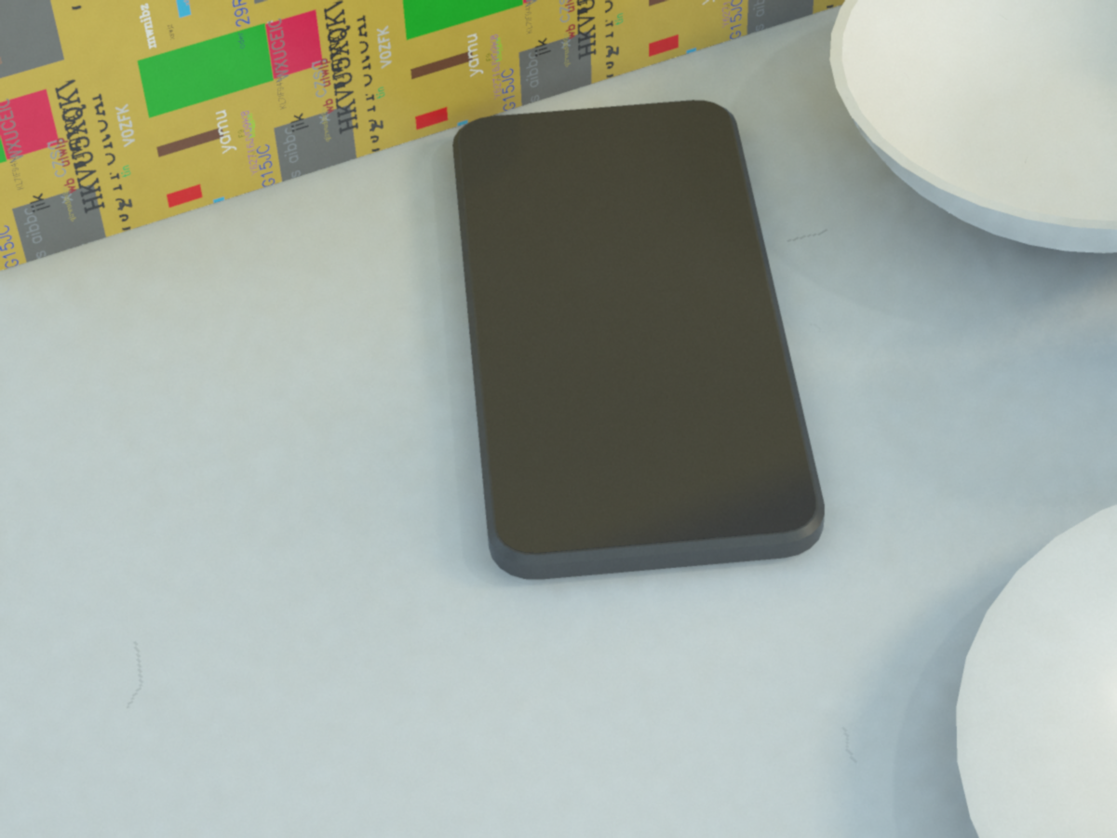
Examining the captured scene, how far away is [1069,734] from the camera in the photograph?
44.6 centimetres

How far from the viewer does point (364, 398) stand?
1.737 ft

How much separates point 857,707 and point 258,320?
181 mm

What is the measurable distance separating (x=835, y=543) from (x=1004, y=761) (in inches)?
2.91

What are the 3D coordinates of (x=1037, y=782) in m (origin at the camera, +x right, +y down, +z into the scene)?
(0.093, 0.071, 0.436)

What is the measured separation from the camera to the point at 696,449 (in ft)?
1.653

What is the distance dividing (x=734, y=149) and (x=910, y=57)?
57mm

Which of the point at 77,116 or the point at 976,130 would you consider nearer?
the point at 77,116

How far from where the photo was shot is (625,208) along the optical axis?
1.841ft

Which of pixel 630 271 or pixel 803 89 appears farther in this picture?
pixel 803 89

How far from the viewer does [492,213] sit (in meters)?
0.561

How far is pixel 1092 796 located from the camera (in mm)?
438

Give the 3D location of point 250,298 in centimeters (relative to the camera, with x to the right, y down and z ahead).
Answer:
(-7.6, -3.0, 55.4)

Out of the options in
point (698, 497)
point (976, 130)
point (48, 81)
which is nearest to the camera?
point (698, 497)

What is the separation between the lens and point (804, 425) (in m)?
0.509

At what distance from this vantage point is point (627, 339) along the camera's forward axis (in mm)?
529

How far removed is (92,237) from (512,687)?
0.179 metres
